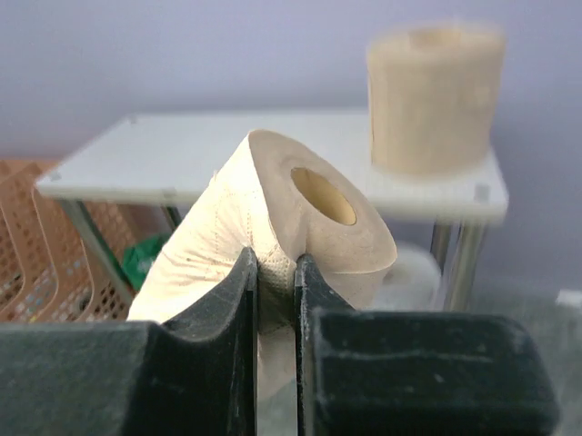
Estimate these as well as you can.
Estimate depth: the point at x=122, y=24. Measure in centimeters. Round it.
50 centimeters.

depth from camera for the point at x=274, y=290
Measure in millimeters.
130 millimeters.

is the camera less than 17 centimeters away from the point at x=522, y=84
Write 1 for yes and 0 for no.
0

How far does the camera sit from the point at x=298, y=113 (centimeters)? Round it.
49 centimeters.

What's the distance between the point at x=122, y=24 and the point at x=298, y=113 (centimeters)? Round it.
28 centimeters.

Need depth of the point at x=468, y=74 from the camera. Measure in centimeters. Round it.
28 centimeters.

